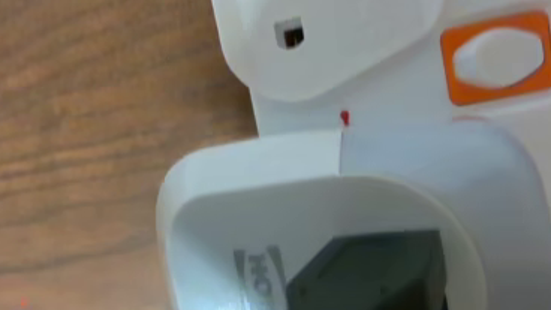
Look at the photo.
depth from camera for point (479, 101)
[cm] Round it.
10 cm.
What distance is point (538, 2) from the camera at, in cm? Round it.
10 cm.
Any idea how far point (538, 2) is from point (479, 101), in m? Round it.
0.02 m.
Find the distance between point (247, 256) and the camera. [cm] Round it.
8 cm.
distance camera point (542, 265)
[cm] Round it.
7 cm.
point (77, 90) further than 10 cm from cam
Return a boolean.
True
